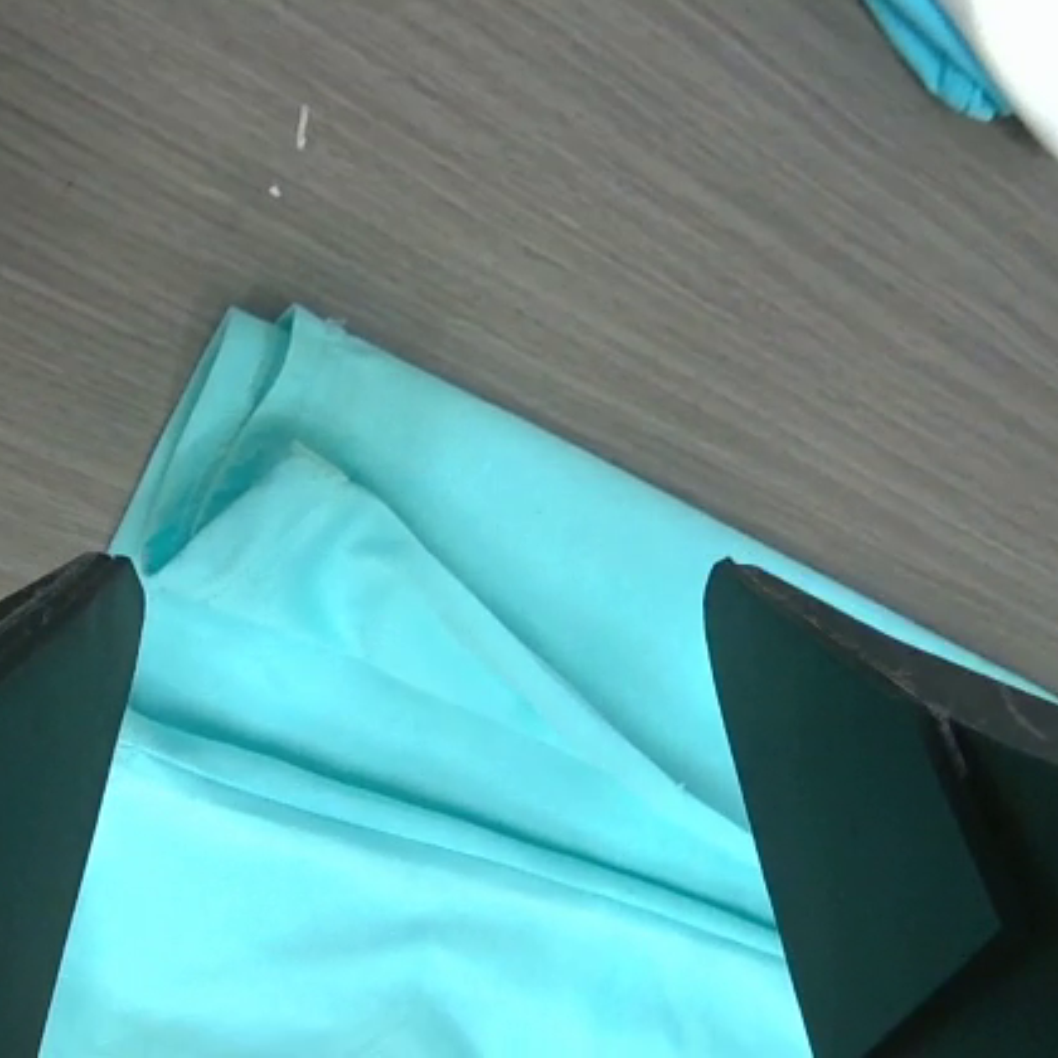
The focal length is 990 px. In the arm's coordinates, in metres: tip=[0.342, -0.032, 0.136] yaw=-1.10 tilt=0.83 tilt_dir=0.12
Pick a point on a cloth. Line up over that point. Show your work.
Cloth: at (421, 812)
Spot straight below the gripper: (269, 483)
Gap right in the picture ≈ 0.044 m
Gap up in the picture ≈ -0.101 m
Picture right, in the arm's axes = (cos(yaw), sin(yaw)) = (cos(-1.10), sin(-1.10)) = (0.454, -0.891)
Picture up, in the arm's axes = (-sin(yaw), cos(yaw)) = (0.891, 0.454)
Move = gap right × picture right + gap up × picture up = 0.044 × (0.454, -0.891) + (-0.101) × (0.891, 0.454) = (-0.070, -0.085) m
Target = tip + move = (0.342, -0.032) + (-0.070, -0.085) = (0.272, -0.117) m
Distance to move = √((-0.070)² + (-0.085)²) = 0.110 m
Lined up to begin with (within 0.02 m)? 0.110 ≥ 0.02, so no
